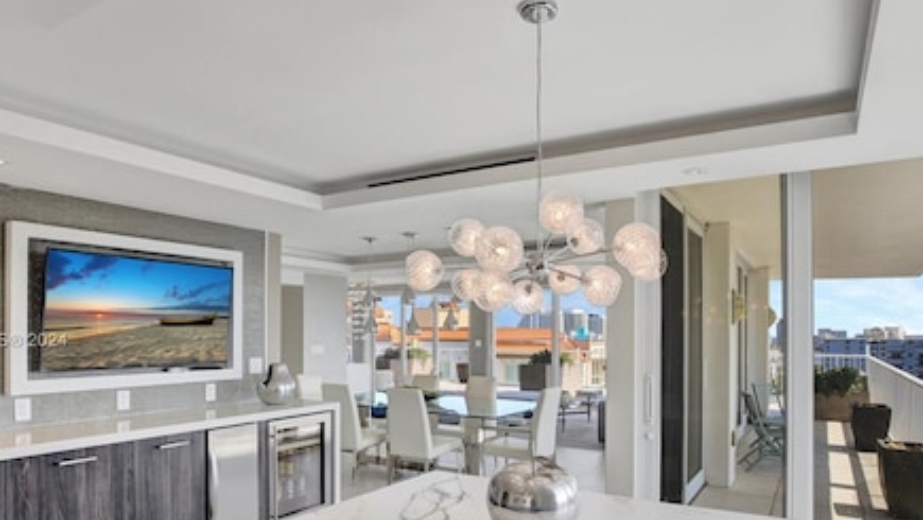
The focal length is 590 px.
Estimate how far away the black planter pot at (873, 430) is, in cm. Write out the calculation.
Endpoints: (871, 402), (871, 452)
Actual size: about 26.6 cm
Size in the image = 452 - 402 = 50 px
Depth = focal length * actual size / size in the image = 590 * 26.6 / 50 = 313.9 cm
